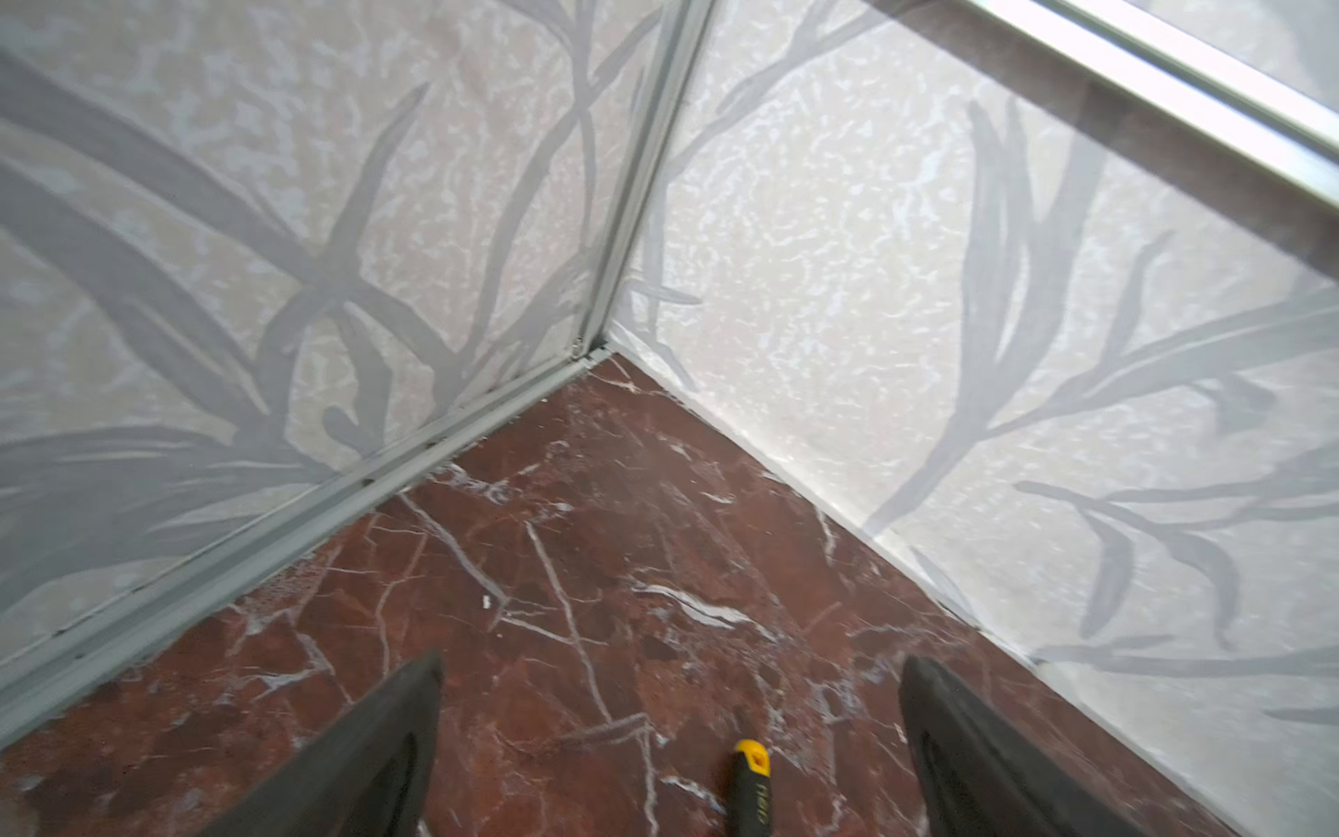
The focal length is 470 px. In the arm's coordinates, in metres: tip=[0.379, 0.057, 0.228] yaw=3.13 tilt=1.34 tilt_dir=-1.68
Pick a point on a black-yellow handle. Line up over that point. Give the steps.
Black-yellow handle: pixel (750, 779)
Where the gripper would land: below the picture
Error right in the picture ~ 0.139 m
Error up in the picture ~ 0.039 m
Picture right, in the arm's axes = (cos(yaw), sin(yaw)) = (cos(3.13), sin(3.13)) = (-1.000, 0.012)
Picture up, in the arm's axes = (-sin(yaw), cos(yaw)) = (-0.012, -1.000)
Move = error right * picture right + error up * picture up = 0.139 * (-1.000, 0.012) + 0.039 * (-0.012, -1.000) = (-0.139, -0.037) m
New position = tip + move = (0.379, 0.057) + (-0.139, -0.037) = (0.240, 0.020) m
Length of the move = sqrt((-0.139)**2 + (-0.037)**2) = 0.144 m
Lined up to begin with (within 0.02 m)? 0.144 >= 0.02, so no
